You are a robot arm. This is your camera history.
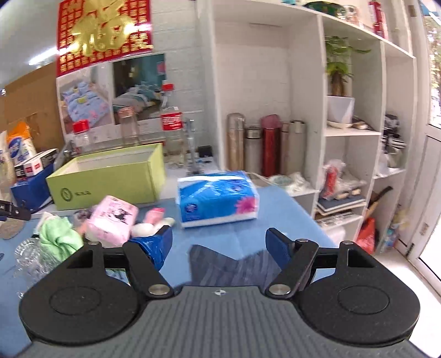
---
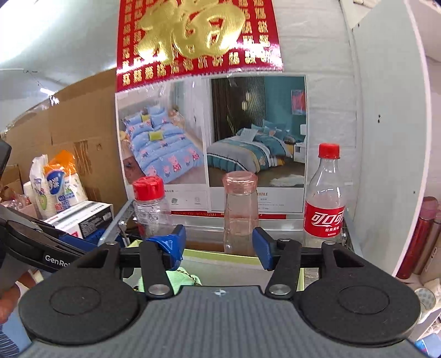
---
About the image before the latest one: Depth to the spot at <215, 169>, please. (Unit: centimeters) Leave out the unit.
56.2
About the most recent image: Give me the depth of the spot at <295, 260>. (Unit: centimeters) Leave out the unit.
7.3
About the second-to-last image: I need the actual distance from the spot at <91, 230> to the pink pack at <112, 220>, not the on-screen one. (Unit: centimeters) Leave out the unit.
4.4
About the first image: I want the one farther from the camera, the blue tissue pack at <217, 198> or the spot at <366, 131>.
spot at <366, 131>
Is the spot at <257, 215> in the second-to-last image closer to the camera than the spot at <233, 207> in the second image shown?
no
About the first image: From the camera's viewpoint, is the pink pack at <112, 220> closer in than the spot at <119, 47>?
yes
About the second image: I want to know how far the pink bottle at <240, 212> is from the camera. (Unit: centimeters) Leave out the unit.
30.0
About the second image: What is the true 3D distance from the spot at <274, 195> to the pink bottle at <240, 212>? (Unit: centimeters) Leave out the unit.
13.1
